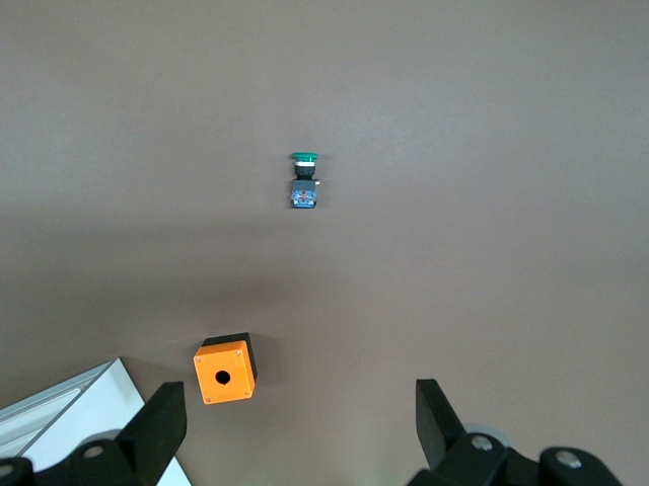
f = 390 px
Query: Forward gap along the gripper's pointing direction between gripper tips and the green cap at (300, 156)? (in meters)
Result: 0.406 meters
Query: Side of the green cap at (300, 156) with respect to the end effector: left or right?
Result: left
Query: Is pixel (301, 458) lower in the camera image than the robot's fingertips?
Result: yes
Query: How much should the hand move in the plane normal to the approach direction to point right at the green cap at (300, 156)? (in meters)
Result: left 0.022 meters / up 0.138 meters
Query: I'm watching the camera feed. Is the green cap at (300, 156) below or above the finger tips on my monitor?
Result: above
